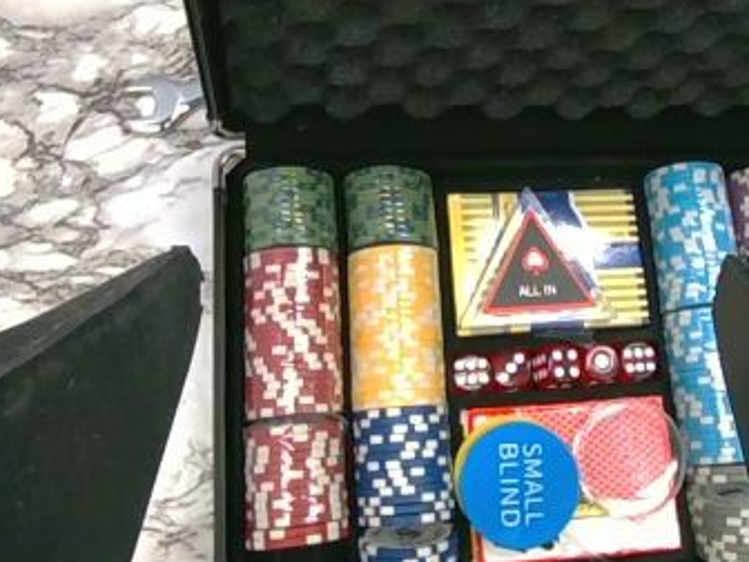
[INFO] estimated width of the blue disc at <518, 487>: 48 millimetres
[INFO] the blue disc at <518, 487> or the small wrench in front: the blue disc
